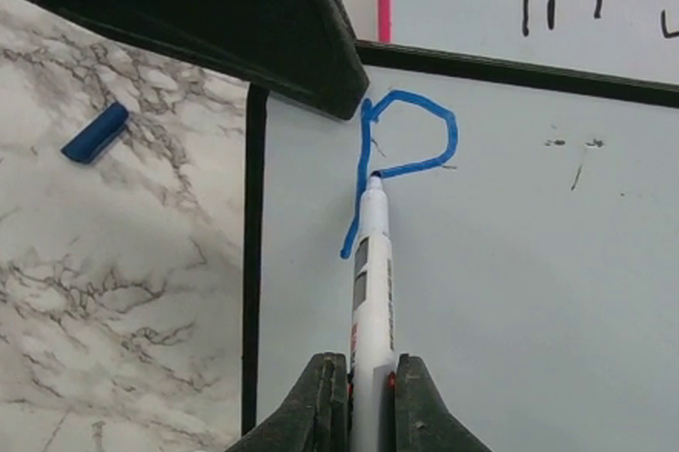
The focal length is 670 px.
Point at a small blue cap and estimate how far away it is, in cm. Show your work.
Position in the image: (103, 131)
Edges: (70, 160), (127, 110)
Span in the image = sqrt((127 - 70)^2 + (160 - 110)^2) = 76 px
Physical span ≈ 4.2 cm
Distance from the camera = focal length * physical span / span in the image = 670 * 4.2 / 76 = 37.0 cm
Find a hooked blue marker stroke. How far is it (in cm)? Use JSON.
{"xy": [369, 111], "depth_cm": 19.1}
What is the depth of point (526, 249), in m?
0.216
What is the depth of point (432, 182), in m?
0.203
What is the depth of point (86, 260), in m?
0.345
